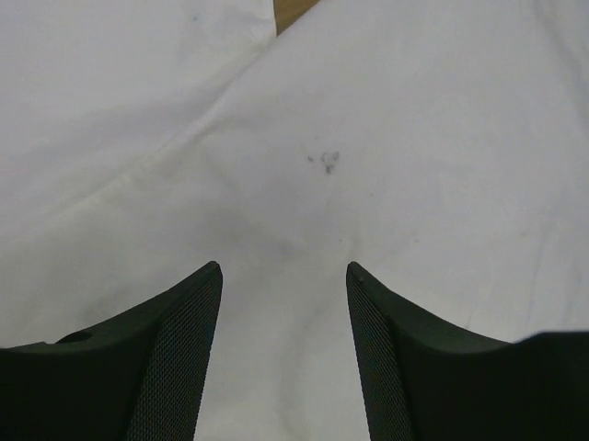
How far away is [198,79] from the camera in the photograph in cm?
21.3

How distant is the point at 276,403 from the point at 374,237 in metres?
0.126

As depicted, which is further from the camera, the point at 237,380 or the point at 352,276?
the point at 237,380

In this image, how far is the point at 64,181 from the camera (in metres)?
0.197

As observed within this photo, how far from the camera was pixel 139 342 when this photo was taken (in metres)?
0.074

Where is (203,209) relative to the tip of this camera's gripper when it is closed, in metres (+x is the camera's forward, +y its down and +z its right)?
(0.067, -0.028, -0.049)

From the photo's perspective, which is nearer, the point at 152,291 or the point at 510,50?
the point at 152,291

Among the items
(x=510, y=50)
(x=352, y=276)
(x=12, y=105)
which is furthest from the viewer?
(x=510, y=50)

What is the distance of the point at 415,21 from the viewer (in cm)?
24.9

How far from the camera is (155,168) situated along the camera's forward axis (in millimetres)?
209

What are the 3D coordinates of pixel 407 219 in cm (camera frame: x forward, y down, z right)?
(25.0, -0.4, 7.7)

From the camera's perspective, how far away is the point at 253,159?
0.223 m

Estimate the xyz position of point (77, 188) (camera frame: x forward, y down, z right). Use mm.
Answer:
(199, -20, -122)

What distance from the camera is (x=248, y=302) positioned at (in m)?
0.223

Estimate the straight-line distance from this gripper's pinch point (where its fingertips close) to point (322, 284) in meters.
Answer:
0.091

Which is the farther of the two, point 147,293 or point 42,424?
point 147,293

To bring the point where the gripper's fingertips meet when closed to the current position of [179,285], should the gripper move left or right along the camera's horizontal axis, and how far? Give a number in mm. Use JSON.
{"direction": "left", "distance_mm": 32}

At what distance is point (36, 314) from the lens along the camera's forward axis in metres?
0.197

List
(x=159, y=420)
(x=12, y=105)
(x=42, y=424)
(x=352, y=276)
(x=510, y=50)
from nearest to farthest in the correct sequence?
(x=42, y=424), (x=159, y=420), (x=352, y=276), (x=12, y=105), (x=510, y=50)

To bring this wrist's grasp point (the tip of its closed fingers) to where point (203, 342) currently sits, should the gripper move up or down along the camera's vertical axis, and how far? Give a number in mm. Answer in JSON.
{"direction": "down", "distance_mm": 21}

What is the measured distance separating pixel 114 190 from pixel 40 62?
77 mm

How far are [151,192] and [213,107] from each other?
6.3cm

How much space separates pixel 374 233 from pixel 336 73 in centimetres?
10.9

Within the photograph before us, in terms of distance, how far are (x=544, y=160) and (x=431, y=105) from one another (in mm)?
111

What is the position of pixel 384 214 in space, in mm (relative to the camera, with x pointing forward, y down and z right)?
(246, -7, 59)

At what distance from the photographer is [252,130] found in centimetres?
22.2

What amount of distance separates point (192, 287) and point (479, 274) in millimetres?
230
